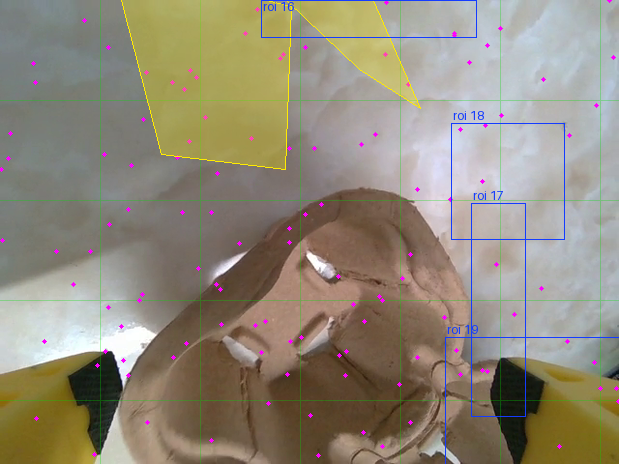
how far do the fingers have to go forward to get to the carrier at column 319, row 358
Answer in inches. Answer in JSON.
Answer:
{"result_in": 2.2}
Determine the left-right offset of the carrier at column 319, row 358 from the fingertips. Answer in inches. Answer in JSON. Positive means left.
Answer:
{"left_in": -0.2}
